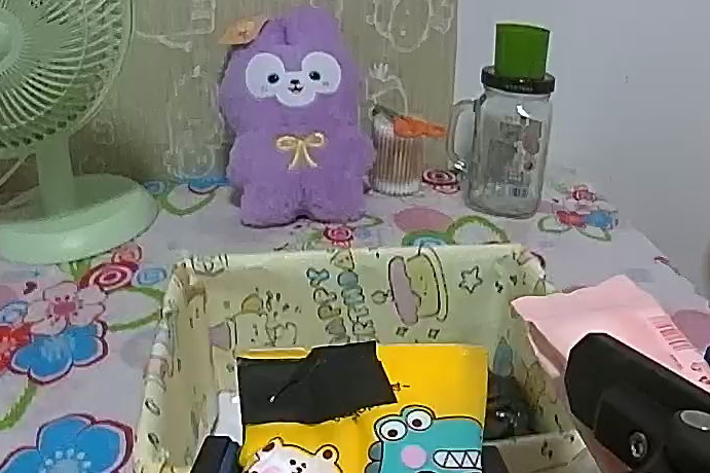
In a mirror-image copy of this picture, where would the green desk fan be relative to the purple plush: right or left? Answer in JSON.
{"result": "right"}

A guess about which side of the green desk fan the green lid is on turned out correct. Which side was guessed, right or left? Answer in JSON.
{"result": "right"}

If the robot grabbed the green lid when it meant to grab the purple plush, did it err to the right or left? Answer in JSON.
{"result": "right"}

